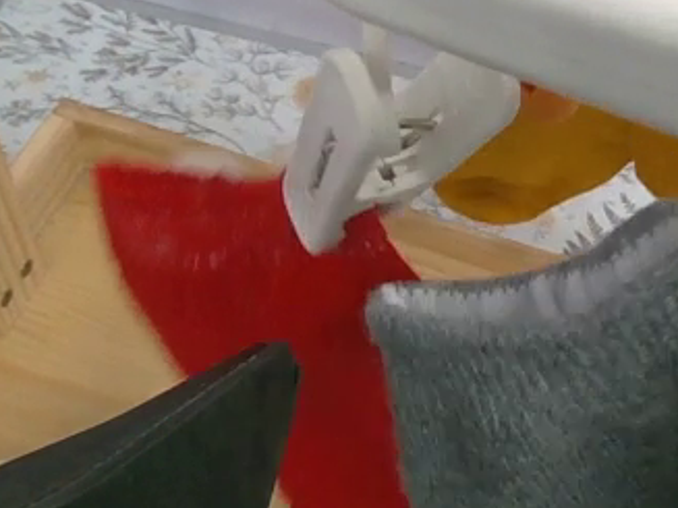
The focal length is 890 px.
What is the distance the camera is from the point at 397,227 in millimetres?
610

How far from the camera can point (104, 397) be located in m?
0.550

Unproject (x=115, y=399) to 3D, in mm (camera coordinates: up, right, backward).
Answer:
(-82, -121, -550)

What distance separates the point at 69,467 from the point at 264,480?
46 millimetres

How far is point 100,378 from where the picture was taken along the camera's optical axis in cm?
55.5

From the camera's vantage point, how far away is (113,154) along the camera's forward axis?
614 millimetres

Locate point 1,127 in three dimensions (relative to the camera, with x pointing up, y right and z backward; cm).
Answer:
(8.4, -21.6, -66.0)

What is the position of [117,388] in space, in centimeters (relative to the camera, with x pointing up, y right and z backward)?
(-7.7, -12.0, -55.2)

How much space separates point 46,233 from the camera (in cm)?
59.9

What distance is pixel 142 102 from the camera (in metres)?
0.681

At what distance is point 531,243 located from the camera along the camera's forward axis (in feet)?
2.067

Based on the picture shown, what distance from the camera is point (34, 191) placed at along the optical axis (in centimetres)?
57.7

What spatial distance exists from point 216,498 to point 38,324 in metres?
0.473

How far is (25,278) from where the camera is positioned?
1.867 feet
